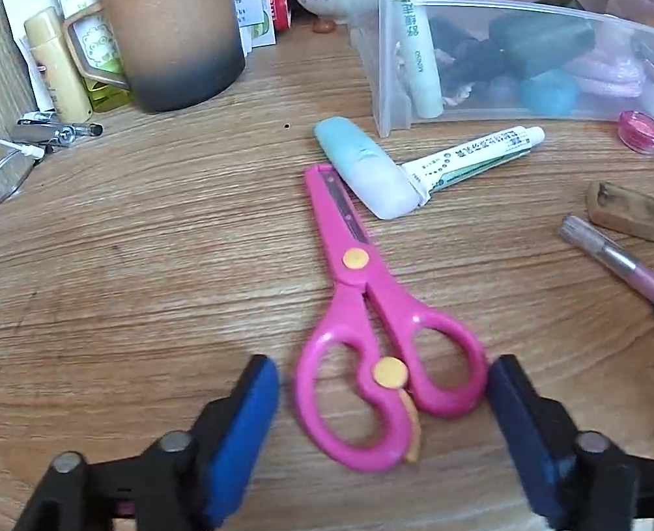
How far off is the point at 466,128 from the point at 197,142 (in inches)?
6.11

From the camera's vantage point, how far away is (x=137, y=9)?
18.4cm

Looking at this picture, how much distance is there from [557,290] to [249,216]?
0.438 feet

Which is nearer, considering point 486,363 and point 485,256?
point 486,363

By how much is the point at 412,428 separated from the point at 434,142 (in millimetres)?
146

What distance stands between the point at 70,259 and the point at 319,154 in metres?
0.141

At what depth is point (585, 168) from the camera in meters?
0.177

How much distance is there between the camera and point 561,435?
0.229ft

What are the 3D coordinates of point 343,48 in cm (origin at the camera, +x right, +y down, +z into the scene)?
(0.8, -17.2, 28.6)

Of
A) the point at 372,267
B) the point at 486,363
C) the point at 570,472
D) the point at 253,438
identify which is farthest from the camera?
the point at 372,267

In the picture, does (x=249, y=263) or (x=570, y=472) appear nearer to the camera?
(x=570, y=472)

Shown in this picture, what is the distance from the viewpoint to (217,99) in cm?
25.2

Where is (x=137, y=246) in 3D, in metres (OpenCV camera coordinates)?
(-0.090, -0.009, 0.174)

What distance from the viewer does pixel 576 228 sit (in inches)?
5.69

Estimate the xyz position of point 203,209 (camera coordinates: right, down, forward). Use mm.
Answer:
(-59, -26, 184)

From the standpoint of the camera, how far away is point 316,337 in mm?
131

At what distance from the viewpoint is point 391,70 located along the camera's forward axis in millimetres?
175

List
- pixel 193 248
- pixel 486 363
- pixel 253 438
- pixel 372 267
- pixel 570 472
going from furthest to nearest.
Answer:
pixel 193 248 > pixel 372 267 > pixel 486 363 > pixel 253 438 > pixel 570 472

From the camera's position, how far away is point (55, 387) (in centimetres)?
13.3

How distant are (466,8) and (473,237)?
0.348 ft

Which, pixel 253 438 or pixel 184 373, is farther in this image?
pixel 184 373

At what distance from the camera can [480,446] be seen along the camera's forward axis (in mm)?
106

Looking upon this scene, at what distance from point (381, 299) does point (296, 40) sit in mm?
270
